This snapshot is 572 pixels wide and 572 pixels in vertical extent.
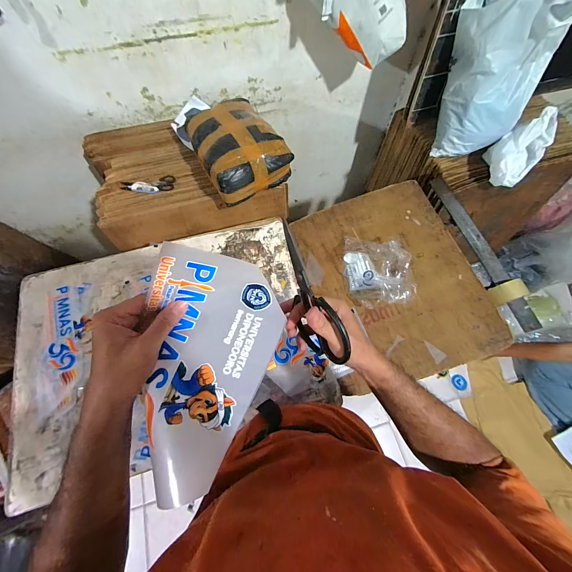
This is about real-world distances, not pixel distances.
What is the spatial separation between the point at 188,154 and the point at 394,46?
0.727 metres

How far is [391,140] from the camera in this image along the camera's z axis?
1.113 meters

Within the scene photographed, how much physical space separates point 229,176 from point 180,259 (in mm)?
519

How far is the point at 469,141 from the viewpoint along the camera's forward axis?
0.853 meters

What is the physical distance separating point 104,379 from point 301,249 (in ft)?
2.158

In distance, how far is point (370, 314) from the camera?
0.741 m

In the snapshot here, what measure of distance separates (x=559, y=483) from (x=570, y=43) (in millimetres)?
1780

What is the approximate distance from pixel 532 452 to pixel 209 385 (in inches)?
67.87

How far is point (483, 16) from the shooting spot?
2.239 feet

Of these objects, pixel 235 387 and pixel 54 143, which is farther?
pixel 54 143

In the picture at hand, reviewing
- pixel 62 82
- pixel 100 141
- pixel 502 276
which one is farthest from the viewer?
pixel 100 141

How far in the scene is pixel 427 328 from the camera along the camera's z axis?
70.5 centimetres

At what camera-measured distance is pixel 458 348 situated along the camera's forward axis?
673 millimetres

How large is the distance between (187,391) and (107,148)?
1069 millimetres

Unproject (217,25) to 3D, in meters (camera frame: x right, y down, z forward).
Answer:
(-0.207, -0.791, 0.802)

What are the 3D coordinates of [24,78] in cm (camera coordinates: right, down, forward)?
(-78.5, -62.4, 79.3)

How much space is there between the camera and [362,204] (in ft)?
2.784

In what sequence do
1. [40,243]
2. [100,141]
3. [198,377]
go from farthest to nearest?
1. [40,243]
2. [100,141]
3. [198,377]

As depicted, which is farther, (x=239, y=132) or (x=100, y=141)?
(x=100, y=141)

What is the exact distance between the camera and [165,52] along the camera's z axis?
0.835 m

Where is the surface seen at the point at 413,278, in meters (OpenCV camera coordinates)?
(0.361, -0.022, 0.745)

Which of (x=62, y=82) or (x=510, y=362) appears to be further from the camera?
(x=510, y=362)

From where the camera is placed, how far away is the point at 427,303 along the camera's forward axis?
0.724m
